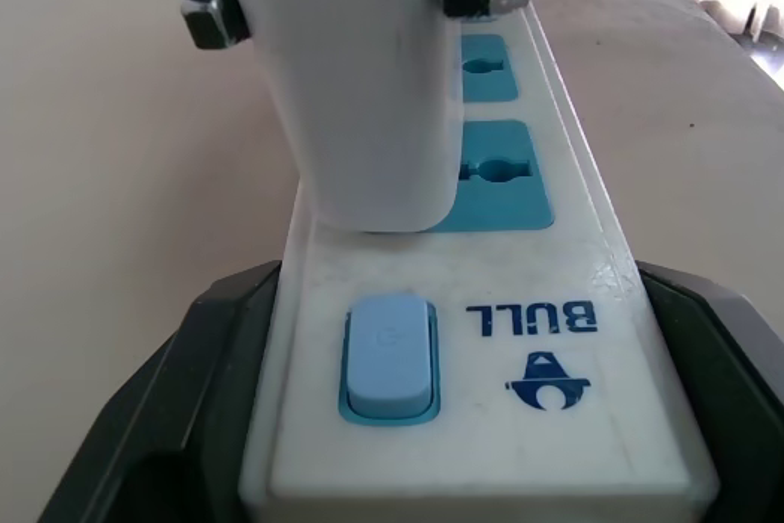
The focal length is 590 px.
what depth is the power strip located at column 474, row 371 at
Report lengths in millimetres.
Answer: approximately 78 millimetres
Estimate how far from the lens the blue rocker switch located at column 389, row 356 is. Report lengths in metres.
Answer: approximately 0.077 metres
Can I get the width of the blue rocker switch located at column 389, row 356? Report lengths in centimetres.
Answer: approximately 1.2 centimetres
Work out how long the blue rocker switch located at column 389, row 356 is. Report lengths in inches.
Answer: approximately 0.7 inches
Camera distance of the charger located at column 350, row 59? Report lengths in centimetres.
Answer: approximately 6.3 centimetres
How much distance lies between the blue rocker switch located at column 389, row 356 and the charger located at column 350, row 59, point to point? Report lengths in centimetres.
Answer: approximately 3.7 centimetres
